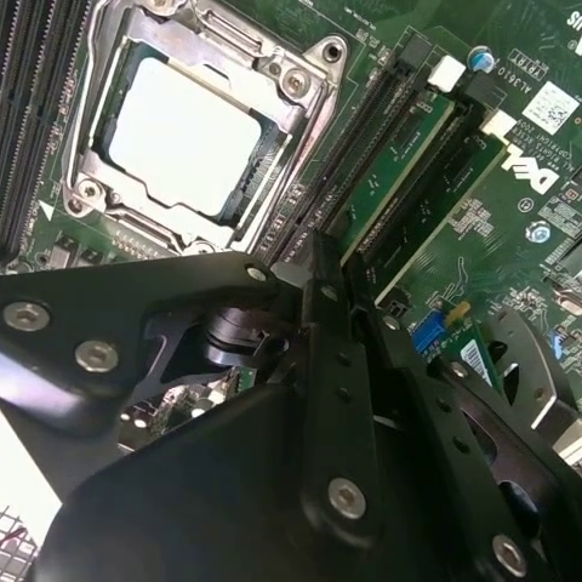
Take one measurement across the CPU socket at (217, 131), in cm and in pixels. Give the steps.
Physical span ≈ 8.0 cm
Endpoints: (79, 97), (311, 155)
Span in pixels = √((311 − 79)² + (155 − 97)²) = 239 px
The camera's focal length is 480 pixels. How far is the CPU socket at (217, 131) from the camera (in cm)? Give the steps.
Distance = focal length × physical span / span in pixels = 480 × 8.0 / 239 = 16.1 cm
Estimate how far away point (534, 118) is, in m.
0.15
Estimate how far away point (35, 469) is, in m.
0.07
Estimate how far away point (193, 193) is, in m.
0.17
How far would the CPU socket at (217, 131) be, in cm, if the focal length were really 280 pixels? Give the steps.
Distance = focal length × physical span / span in pixels = 280 × 8.0 / 239 = 9.4 cm
